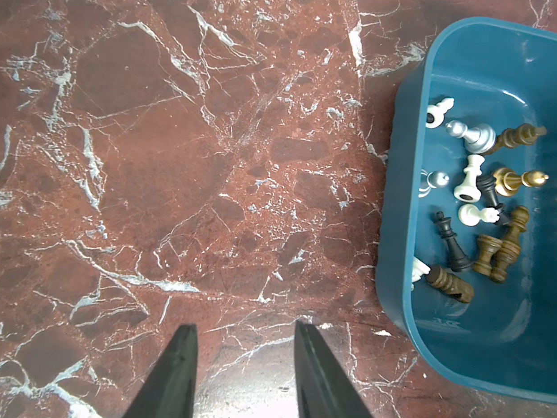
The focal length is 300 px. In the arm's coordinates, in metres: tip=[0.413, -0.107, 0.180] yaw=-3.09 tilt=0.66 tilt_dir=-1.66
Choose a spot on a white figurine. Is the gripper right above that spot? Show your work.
White figurine: pixel (471, 215)
Going straight down, the gripper lands at: (224, 267)
Gap right in the picture ≈ 0.216 m
Gap up in the picture ≈ 0.039 m
Picture right, in the arm's axes = (cos(yaw), sin(yaw)) = (cos(-3.09), sin(-3.09)) = (-0.999, -0.052)
Picture up, in the arm's axes = (-sin(yaw), cos(yaw)) = (0.052, -0.999)
Move = gap right × picture right + gap up × picture up = 0.216 × (-0.999, -0.052) + 0.039 × (0.052, -0.999) = (-0.214, -0.050) m
Goal = tip + move = (0.413, -0.107) + (-0.214, -0.050) = (0.199, -0.157) m
Length of the move = √((-0.214)² + (-0.050)²) = 0.220 m
Lined up (within 0.02 m)? 0.220 ≥ 0.02, so no
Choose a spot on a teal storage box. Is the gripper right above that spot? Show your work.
Teal storage box: pixel (539, 340)
Going straight down, the gripper lands at: (224, 267)
Gap right in the picture ≈ 0.256 m
Gap up in the picture ≈ -0.056 m
Picture right, in the arm's axes = (cos(yaw), sin(yaw)) = (cos(-3.09), sin(-3.09)) = (-0.999, -0.052)
Picture up, in the arm's axes = (-sin(yaw), cos(yaw)) = (0.052, -0.999)
Move = gap right × picture right + gap up × picture up = 0.256 × (-0.999, -0.052) + (-0.056) × (0.052, -0.999) = (-0.259, 0.043) m
Goal = tip + move = (0.413, -0.107) + (-0.259, 0.043) = (0.154, -0.064) m
Length of the move = √((-0.259)² + 0.043²) = 0.263 m
Lined up (within 0.02 m)? 0.263 ≥ 0.02, so no
